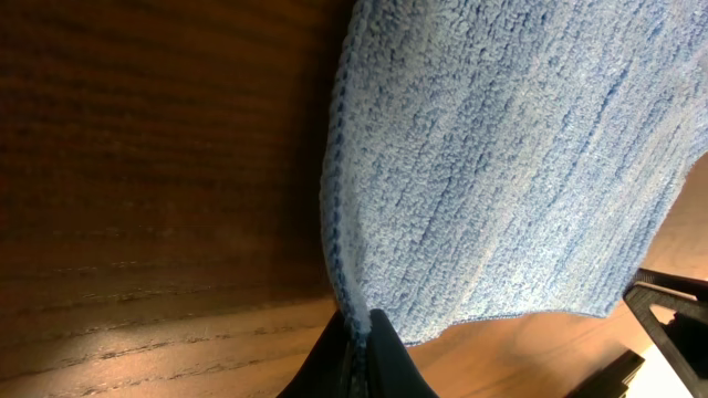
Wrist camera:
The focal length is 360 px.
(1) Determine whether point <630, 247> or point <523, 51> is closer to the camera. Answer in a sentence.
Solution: Point <523, 51> is in front.
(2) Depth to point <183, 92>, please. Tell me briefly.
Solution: Maybe 6.0 cm.
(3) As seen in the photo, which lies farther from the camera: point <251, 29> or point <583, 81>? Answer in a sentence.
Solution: Point <583, 81> is the more distant one.
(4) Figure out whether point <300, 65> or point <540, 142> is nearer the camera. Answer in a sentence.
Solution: That's point <300, 65>.
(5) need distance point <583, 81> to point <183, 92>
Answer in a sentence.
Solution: I'd say 13.3 cm.
